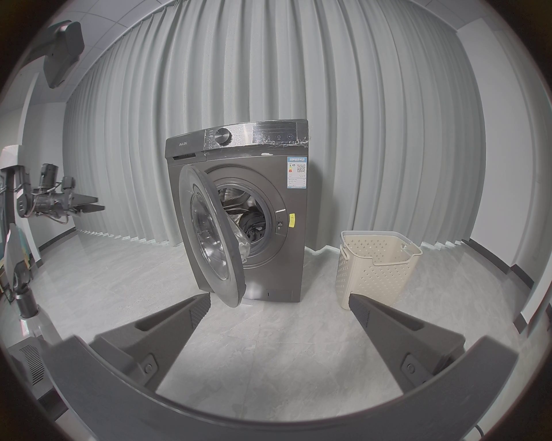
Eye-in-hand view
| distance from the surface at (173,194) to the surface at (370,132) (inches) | 50.0 |
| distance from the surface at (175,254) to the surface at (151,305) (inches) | 23.3 |
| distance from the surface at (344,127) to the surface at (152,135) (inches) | 59.8 |
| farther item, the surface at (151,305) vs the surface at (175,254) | surface at (175,254) |
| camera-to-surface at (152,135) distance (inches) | 36.3 |
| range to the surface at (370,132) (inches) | 33.8 |
